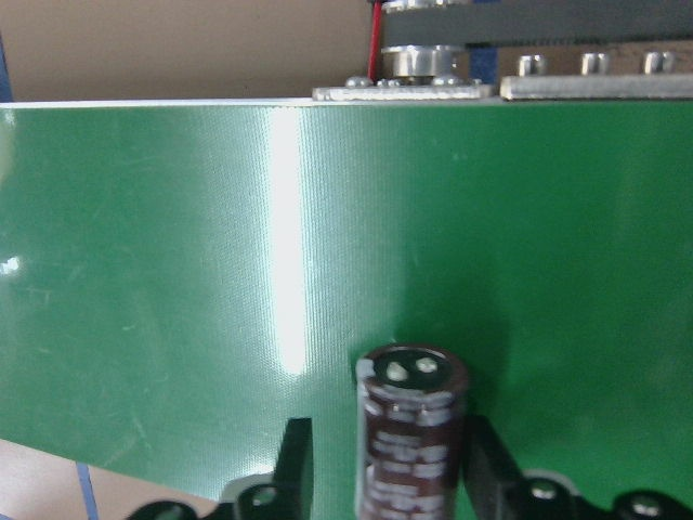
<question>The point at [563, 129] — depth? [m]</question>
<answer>0.124 m</answer>
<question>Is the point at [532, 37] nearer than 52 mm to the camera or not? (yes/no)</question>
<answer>no</answer>
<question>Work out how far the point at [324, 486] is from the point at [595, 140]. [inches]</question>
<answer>5.6 in</answer>
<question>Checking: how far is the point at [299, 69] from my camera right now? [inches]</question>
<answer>8.2 in</answer>
